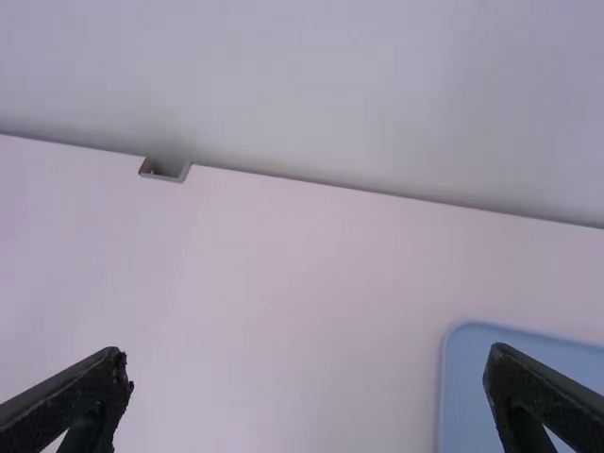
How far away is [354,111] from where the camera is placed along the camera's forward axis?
376mm

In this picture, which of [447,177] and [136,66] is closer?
[136,66]

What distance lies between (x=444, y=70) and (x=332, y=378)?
29.7 cm

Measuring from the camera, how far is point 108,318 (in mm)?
387

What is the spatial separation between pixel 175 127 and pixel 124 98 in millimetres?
64

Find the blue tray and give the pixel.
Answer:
[473,377]

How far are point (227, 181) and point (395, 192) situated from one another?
0.701 ft

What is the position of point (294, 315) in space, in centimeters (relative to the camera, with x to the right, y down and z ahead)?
(-0.9, 8.8, 38.5)

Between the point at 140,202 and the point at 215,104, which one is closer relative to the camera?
the point at 215,104

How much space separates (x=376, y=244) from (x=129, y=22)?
33.3cm

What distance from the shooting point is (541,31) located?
0.27m

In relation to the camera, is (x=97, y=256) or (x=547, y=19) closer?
(x=547, y=19)

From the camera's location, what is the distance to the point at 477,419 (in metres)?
0.33

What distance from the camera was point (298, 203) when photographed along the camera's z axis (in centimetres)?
45.2

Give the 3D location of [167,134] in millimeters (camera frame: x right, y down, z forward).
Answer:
(-174, -124, 474)

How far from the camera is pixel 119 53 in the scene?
37.6cm

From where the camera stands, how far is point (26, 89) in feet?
1.50

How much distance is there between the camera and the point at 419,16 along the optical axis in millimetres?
281
